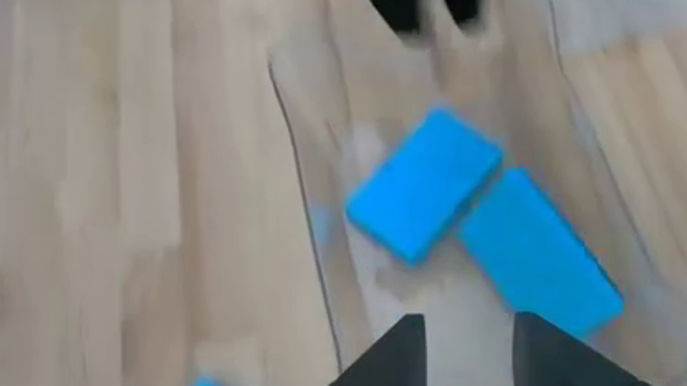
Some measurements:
est. length of the blue sponge seen at x=404, y=206 ... 10 centimeters
object width the blue sponge seen at x=404, y=206 ... 6 centimeters
